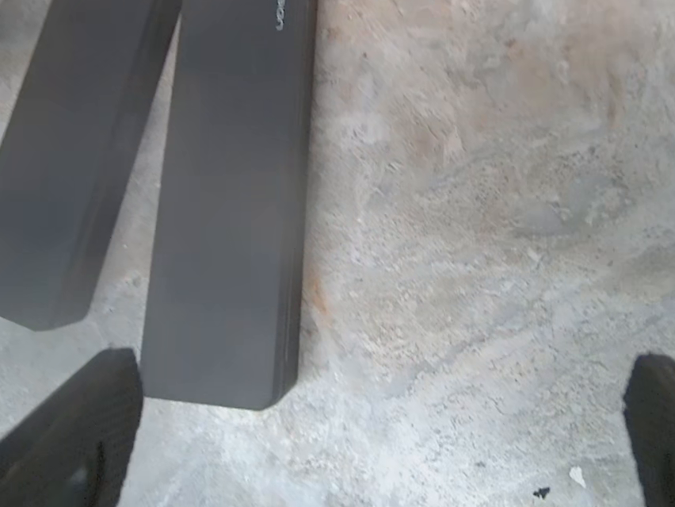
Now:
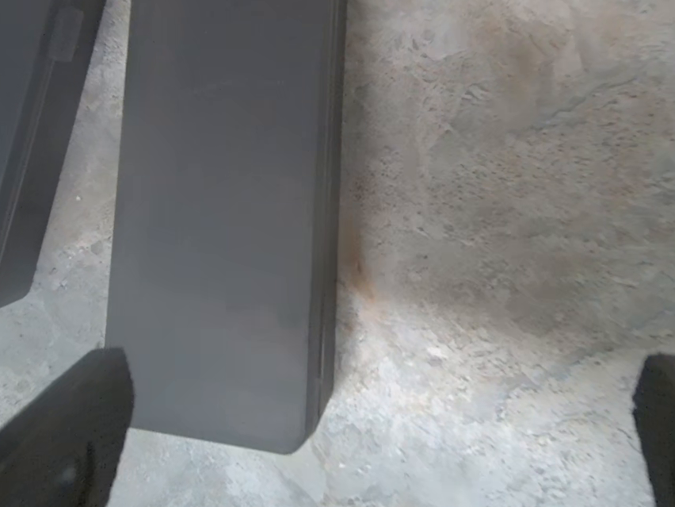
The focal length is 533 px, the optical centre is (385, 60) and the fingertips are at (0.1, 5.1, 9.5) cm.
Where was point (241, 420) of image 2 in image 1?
[227, 389]
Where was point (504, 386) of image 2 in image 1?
[413, 370]
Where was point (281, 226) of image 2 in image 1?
[262, 255]
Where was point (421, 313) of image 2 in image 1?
[358, 320]
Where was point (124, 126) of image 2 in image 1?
[160, 194]
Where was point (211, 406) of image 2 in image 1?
[207, 381]
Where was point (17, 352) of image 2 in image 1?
[75, 361]
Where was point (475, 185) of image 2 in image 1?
[394, 228]
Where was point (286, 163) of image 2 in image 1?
[266, 211]
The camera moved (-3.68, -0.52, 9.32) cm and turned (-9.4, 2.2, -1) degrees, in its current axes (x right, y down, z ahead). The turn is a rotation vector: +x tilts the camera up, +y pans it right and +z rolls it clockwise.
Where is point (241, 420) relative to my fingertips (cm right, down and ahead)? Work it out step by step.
Same point in image 1: (227, 389)
Lens distortion: small
Corrected for the turn = (227, 389) rotated by (9.4, -2.2, 1) degrees = (214, 279)
Parallax in y = 279 − 420 = -141 px
Pixels from centre = 279 − 60 = 219 px
Depth = (focal length × move down − pixels from centre × move ahead) / parallax = (533 × (-0.52) − 219 × 9.32) / (-141) = (-277.16 − 2041.08) / (-141) = -2318.24 / (-141) = 16.4 cm
Right of the camera ≈ -4.5 cm
Down from the camera ≈ 10.2 cm
Offset = (right, down, depth) − fingertips = (-4.5, 10.2, 16.4) − (0.1, 5.1, 9.5) = (-4.6, 5.1, 6.9) cm
If I closed now, would that point be between the fingertips? no
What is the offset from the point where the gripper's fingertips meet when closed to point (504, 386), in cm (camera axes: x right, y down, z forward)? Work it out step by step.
Same point in image 1: (413, 370)
Lens distortion: small
Corrected for the turn = (413, 370) rotated by (9.4, -2.2, 1) degrees = (387, 262)
Parallax in y = 262 − 386 = -124 px
Pixels from centre = 262 − 60 = 202 px
Depth = (focal length × move down − pixels from centre × move ahead) / parallax = (533 × (-0.52) − 202 × 9.32) / (-124) = (-277.16 − 1882.64) / (-124) = -2159.8 / (-124) = 17.4 cm
Right of the camera ≈ 3.9 cm
Down from the camera ≈ 9.9 cm
Offset = (right, down, depth) − fingertips = (3.9, 9.9, 17.4) − (0.1, 5.1, 9.5) = (3.8, 4.8, 7.9) cm
If I closed now, would that point be between the fingertips? no
